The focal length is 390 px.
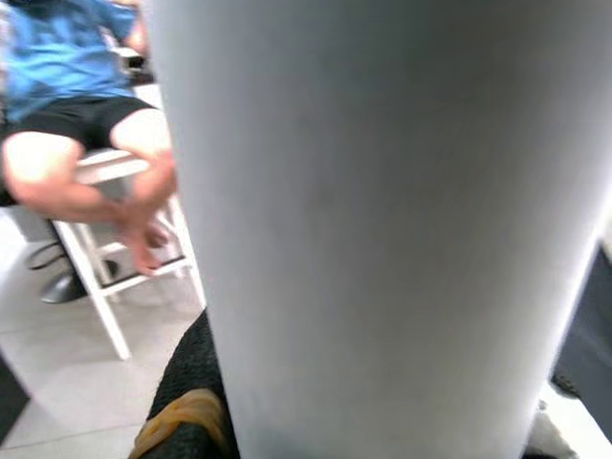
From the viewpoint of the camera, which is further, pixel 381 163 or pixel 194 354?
pixel 194 354

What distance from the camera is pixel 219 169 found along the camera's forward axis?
4.8cm

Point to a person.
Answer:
[86,114]

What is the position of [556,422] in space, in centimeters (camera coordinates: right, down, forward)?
(4.0, 3.1, 6.1)

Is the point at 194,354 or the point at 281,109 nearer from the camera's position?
the point at 281,109

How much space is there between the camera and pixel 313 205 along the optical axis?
45 mm

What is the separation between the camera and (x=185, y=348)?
6.8cm

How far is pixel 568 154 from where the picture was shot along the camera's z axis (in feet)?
0.137

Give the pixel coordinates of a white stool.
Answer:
[114, 249]

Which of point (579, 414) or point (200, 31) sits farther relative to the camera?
point (579, 414)

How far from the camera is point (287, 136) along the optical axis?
0.139 ft

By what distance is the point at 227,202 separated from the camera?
49mm

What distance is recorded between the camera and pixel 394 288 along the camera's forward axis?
0.156ft

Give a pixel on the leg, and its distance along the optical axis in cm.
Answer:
(382,219), 4.4 cm

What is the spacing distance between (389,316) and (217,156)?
2.9cm

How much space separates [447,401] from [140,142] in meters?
1.108

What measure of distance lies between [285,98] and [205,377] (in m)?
0.047

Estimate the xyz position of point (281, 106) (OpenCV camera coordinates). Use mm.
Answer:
(-2, -13, 41)

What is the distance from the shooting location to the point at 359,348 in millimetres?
52
